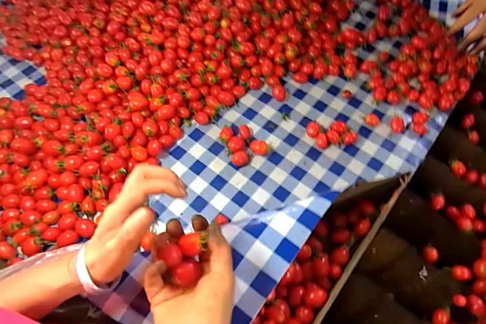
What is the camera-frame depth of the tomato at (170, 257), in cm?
31.5
